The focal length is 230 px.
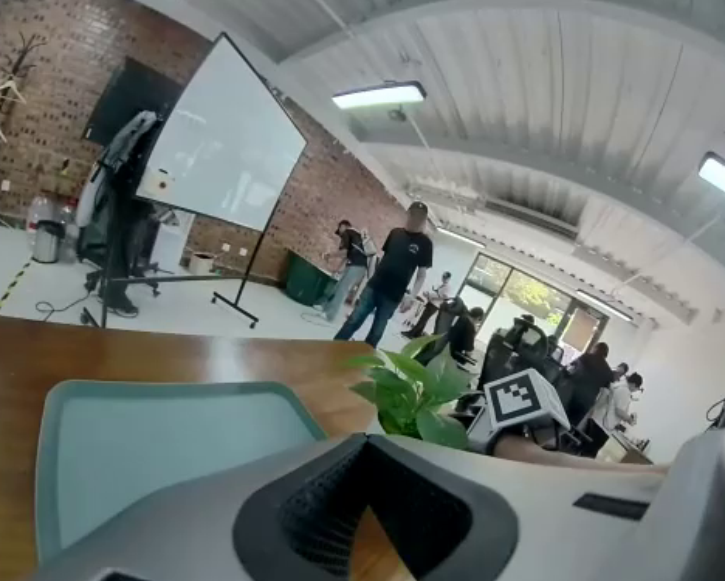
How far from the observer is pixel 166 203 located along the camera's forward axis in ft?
3.296

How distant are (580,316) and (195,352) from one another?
18.243 ft

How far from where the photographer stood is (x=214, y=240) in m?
2.750

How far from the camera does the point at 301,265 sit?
3.441m

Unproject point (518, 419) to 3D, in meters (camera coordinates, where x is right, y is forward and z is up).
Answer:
(0.164, 0.195, -0.132)

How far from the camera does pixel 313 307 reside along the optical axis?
3652mm

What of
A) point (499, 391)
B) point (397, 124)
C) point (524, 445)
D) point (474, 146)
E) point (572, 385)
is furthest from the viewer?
point (397, 124)

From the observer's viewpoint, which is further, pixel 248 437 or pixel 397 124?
pixel 397 124

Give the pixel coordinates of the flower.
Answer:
(414, 391)

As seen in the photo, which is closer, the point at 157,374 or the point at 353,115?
the point at 157,374

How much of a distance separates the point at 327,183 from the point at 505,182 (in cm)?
270.8

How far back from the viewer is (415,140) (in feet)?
10.100

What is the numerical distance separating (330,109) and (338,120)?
0.211 m

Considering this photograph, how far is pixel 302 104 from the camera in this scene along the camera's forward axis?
2.752 meters

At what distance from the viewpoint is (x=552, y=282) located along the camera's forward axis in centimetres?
387.9

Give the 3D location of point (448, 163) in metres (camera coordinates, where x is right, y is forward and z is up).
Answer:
(1.335, 3.390, 2.033)

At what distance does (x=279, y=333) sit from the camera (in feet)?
7.426

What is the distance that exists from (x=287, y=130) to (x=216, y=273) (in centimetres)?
222.4
